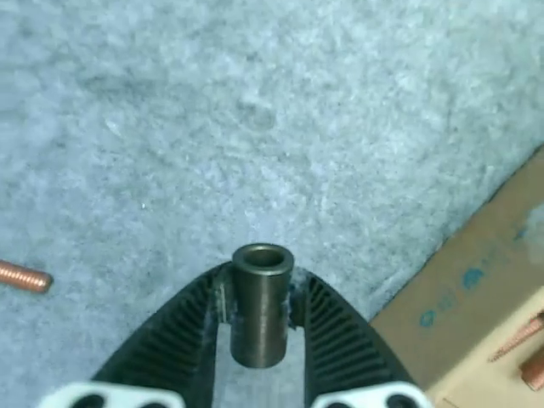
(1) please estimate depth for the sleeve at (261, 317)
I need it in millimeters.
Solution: Around 115mm.
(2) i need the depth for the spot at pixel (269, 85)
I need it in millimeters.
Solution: Approximately 142mm.
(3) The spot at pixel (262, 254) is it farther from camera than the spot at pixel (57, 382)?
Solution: no
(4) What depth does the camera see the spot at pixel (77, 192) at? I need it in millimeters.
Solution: Maybe 156mm.
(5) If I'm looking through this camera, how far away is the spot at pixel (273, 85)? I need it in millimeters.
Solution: Close to 142mm.
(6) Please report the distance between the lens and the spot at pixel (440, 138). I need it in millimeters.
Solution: Approximately 148mm.
